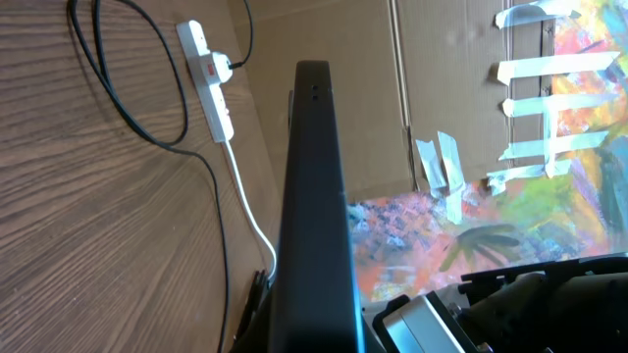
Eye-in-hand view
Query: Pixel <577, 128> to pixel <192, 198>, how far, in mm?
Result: 1142 mm
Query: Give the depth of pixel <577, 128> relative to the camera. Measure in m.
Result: 0.986 m
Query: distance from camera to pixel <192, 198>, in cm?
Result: 46.2 cm
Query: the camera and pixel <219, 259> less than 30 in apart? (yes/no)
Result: yes
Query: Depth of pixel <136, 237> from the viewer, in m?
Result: 0.326 m
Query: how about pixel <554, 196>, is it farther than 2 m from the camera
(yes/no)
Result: no
